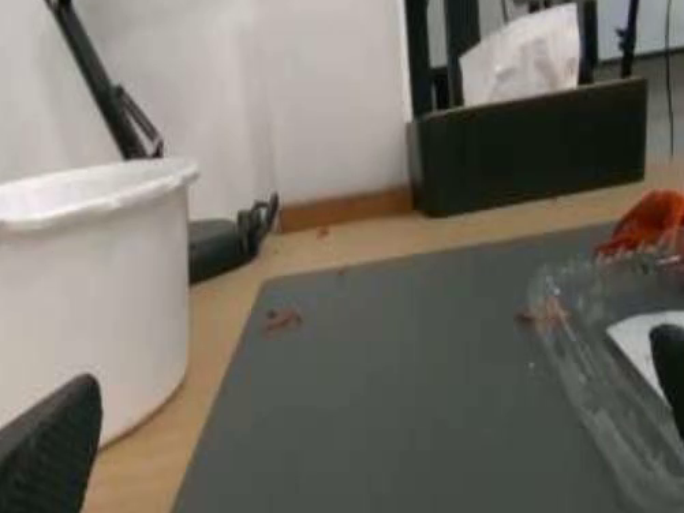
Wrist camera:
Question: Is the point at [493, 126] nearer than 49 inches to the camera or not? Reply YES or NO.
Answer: YES

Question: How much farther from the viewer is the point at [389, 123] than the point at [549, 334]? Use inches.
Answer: 15.9 inches

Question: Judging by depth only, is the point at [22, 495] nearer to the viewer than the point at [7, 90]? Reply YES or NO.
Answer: YES

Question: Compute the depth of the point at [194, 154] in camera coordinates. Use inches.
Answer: 30.8 inches

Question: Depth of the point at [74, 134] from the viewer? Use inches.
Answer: 30.7 inches

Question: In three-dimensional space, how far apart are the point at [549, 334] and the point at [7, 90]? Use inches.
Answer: 26.9 inches

